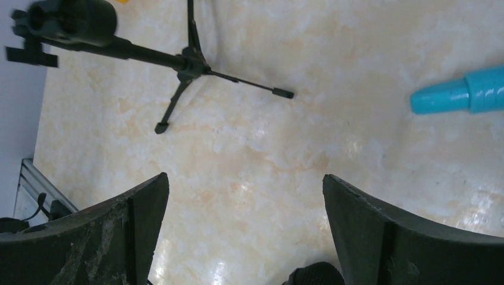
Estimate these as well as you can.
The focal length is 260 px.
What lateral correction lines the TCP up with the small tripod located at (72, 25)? 10.3 cm to the left to line up with the small tripod located at (72, 25).
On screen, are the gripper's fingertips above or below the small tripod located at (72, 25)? In the shot, the gripper's fingertips are below the small tripod located at (72, 25).
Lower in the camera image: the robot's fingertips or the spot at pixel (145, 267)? In the camera image, the spot at pixel (145, 267) appears lower than the robot's fingertips.
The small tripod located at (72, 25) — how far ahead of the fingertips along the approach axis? Something like 7.3 cm.
